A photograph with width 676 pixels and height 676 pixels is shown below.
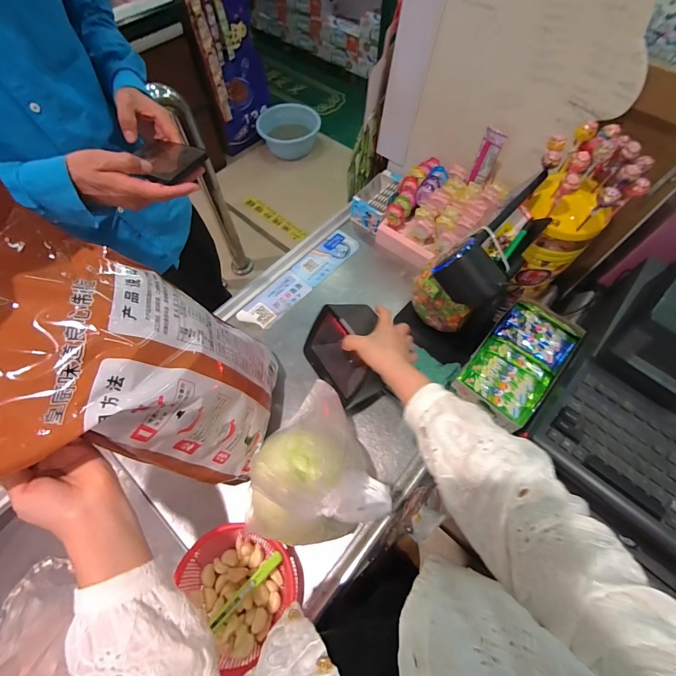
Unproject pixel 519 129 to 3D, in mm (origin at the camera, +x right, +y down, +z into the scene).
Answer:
(333, -381, 611)

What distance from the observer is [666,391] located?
0.462 metres

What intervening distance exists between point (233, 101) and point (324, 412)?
217.5 centimetres

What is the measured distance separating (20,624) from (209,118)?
86.65 inches

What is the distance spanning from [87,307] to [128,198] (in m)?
0.196

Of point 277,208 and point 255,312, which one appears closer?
point 255,312

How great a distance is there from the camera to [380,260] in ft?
2.680

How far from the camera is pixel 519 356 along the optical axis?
23.11 inches

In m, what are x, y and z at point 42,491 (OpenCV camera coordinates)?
(-0.275, 0.143, 0.311)

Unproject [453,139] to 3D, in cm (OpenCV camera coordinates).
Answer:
(24.2, -41.6, 69.9)

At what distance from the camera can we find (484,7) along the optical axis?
541mm

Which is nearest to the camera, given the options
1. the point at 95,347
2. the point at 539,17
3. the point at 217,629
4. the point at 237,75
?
the point at 95,347

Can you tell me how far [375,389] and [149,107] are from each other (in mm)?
586

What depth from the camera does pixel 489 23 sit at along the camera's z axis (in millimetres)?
550

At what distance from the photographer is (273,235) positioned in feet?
6.632

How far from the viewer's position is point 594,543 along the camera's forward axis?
0.248 meters

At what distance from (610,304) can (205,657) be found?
30.47 inches

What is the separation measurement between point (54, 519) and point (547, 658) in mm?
399

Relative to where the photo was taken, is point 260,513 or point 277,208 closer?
point 260,513

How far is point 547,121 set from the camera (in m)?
0.573

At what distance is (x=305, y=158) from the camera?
7.344ft

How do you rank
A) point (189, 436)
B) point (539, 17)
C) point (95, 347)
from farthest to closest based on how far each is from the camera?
point (539, 17), point (189, 436), point (95, 347)

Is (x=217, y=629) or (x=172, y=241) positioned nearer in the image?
(x=217, y=629)
